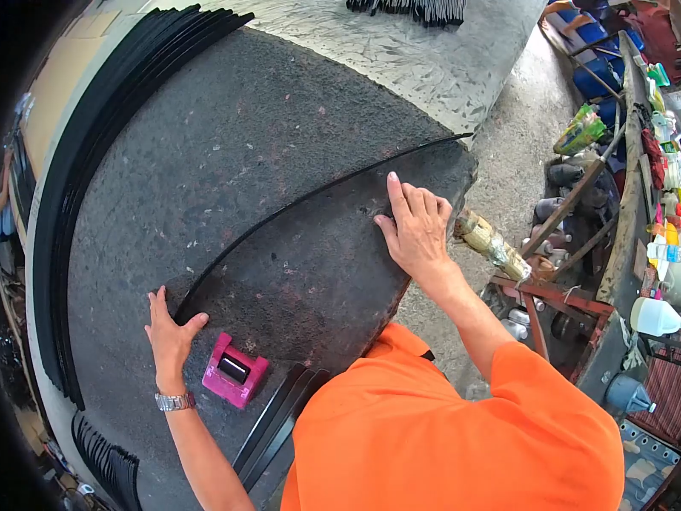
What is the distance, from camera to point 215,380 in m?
0.383

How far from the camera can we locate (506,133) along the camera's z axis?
1.209m

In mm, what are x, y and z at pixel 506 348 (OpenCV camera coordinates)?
(226, 131, 293)

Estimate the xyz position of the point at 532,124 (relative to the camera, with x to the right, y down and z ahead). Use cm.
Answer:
(119.4, -88.1, 120.6)

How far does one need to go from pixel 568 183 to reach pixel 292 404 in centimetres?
176.5

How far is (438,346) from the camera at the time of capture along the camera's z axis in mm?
1303

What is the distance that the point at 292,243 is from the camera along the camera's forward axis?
0.408m

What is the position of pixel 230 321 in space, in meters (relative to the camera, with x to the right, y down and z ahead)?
(-0.192, 0.108, 0.412)

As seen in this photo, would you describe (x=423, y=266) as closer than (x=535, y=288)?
Yes

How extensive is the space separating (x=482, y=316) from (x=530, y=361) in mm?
107

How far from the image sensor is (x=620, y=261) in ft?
1.757

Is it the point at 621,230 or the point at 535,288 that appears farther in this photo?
the point at 535,288

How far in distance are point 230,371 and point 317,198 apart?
0.319m

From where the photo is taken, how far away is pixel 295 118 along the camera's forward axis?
1.276 ft

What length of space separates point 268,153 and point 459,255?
114.8 centimetres

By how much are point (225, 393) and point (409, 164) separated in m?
0.506

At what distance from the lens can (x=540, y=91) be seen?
3.837 ft

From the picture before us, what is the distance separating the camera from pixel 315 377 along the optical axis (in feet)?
1.391

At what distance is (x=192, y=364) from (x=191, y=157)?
0.375 metres

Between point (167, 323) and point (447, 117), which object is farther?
point (447, 117)

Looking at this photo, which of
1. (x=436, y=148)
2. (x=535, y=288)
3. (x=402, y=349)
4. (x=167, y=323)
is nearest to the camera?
(x=167, y=323)

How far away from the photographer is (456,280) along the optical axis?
0.352 meters

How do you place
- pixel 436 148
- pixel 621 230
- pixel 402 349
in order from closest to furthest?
pixel 436 148, pixel 402 349, pixel 621 230
